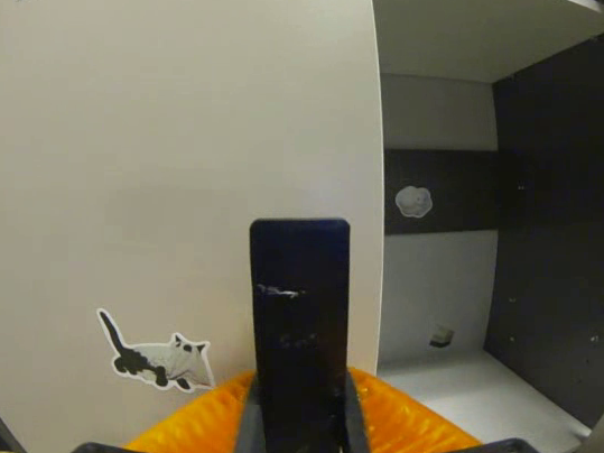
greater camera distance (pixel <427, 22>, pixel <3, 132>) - Pixel <427, 22>
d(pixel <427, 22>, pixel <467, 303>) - 39 cm
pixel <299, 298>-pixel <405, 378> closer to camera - Pixel <299, 298>
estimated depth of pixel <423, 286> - 45 cm
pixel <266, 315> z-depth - 11 cm
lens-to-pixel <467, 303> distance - 45 cm
